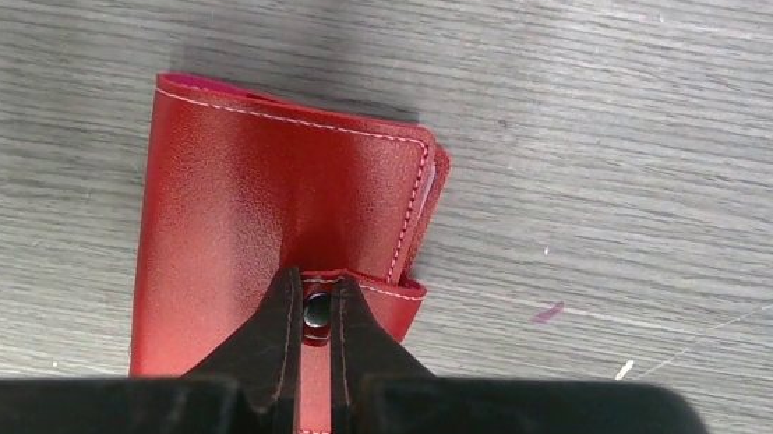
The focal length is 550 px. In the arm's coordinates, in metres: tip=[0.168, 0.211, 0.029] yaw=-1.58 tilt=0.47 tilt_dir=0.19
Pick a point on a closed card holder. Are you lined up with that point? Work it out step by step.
Closed card holder: at (286, 225)
Where the gripper would land: (318, 288)
Gap right in the picture ≈ -0.008 m
Gap up in the picture ≈ 0.019 m
Picture right, in the arm's axes = (cos(yaw), sin(yaw)) = (cos(-1.58), sin(-1.58)) = (-0.009, -1.000)
Picture up, in the arm's axes = (-sin(yaw), cos(yaw)) = (1.000, -0.009)
Move = gap right · picture right + gap up · picture up = -0.008 · (-0.009, -1.000) + 0.019 · (1.000, -0.009) = (0.019, 0.008) m
Goal = tip + move = (0.168, 0.211) + (0.019, 0.008) = (0.187, 0.219) m
Distance to move = √(0.019² + 0.008²) = 0.021 m
Lined up (within 0.02 m)? 0.021 ≥ 0.02, so no
